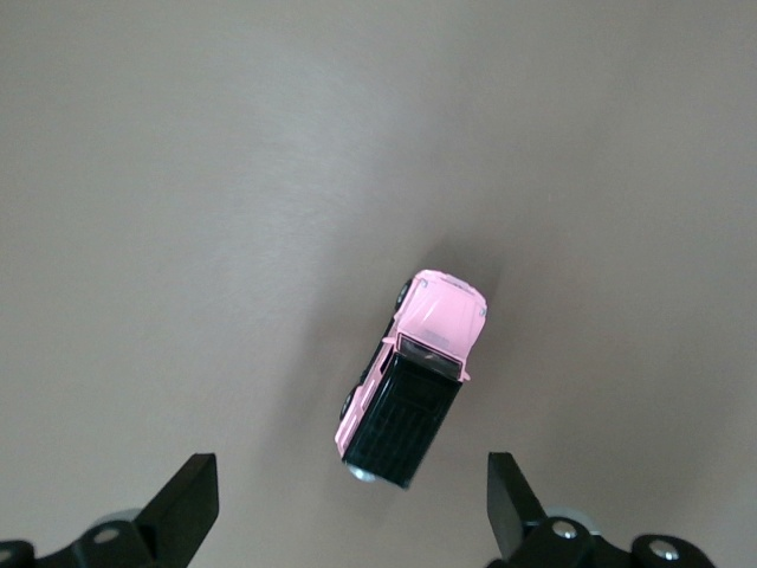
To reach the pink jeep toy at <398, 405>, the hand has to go right.
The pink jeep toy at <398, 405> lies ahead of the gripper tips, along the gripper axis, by 0.089 meters.
